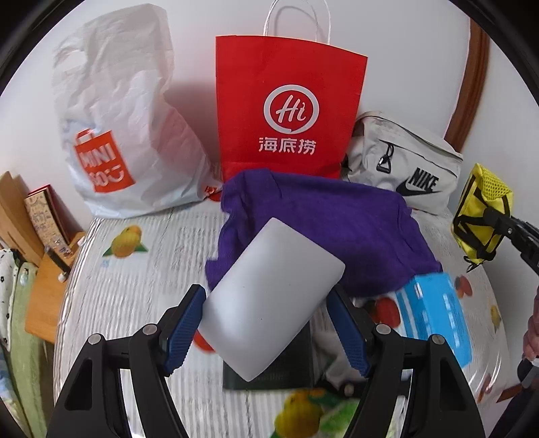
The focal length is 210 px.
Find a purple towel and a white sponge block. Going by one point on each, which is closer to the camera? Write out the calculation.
Purple towel: pixel (323, 232), depth ≈ 32.1 cm
White sponge block: pixel (273, 296), depth ≈ 10.4 cm
Depths: 10.4 < 32.1
Closer: white sponge block
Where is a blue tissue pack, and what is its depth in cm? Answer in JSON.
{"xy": [435, 317], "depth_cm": 18.1}
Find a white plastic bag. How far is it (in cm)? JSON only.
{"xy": [118, 135], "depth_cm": 17.7}
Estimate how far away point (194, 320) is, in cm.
9.5
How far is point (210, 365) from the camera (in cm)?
19.2
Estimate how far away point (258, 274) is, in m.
0.107
